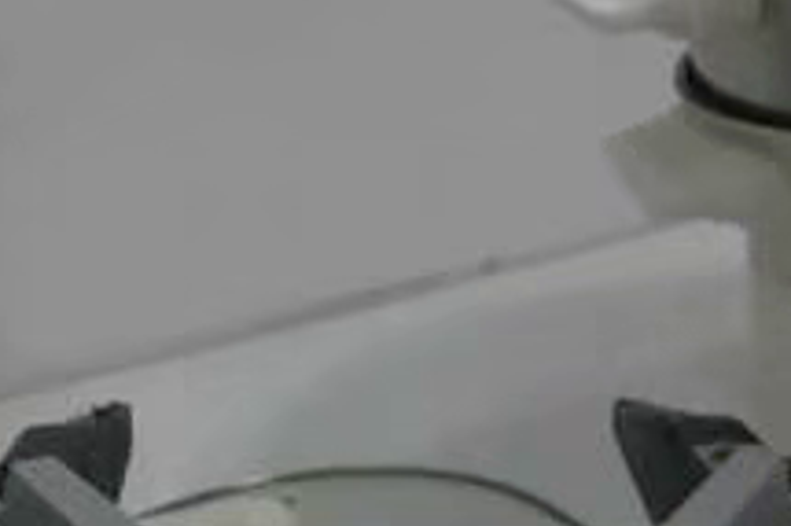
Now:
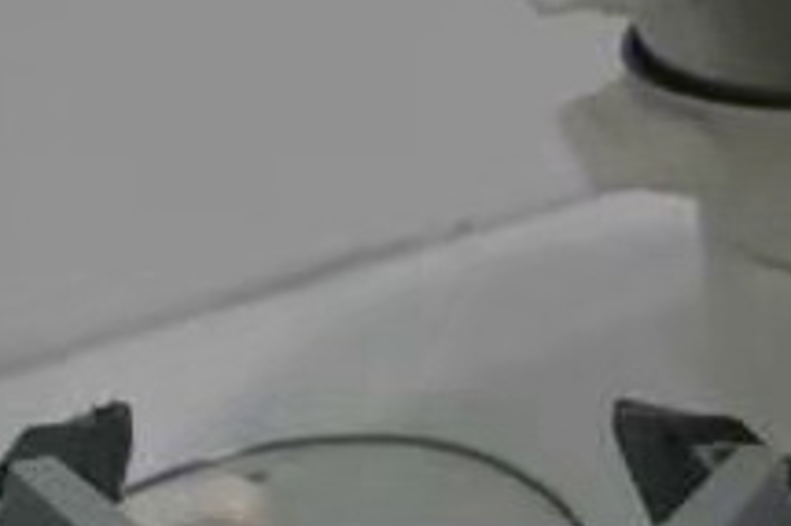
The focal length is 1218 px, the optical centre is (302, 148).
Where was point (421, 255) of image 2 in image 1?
[450, 289]
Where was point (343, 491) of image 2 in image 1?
[370, 521]
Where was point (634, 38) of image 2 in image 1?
[689, 67]
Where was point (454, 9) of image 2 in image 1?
[493, 41]
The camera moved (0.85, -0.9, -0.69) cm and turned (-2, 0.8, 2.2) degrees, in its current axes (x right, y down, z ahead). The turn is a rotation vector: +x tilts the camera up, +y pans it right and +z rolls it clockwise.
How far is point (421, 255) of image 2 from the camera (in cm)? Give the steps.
Same point in image 1: (450, 289)
Lens distortion: small
Corrected for the turn = (450, 289) rotated by (2, -0.8, -2.2) degrees = (437, 240)
Shift in x = 437 − 421 = 16 px
Pixels from centre = 437 − 302 = 135 px
Depth = (focal length × move right − pixels from centre × move ahead) / shift = (1218 × 0.85 − 135 × (-0.69)) / 16 = (1035.3 − (-93.15)) / 16 = 1128.45 / 16 = 70.5 cm
